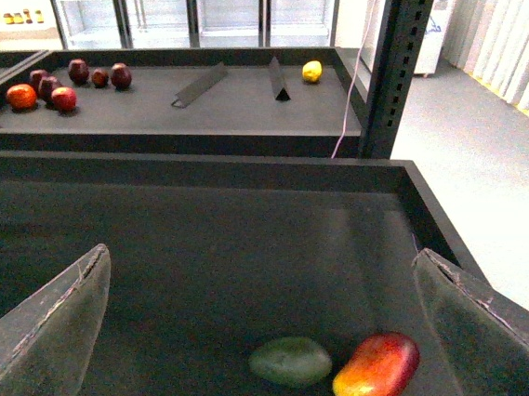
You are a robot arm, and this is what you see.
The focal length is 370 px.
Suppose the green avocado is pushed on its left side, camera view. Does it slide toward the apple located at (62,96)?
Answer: no
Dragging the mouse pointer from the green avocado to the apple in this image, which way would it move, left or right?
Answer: left
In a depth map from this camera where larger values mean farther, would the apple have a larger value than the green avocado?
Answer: yes
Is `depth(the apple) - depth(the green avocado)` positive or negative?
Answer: positive
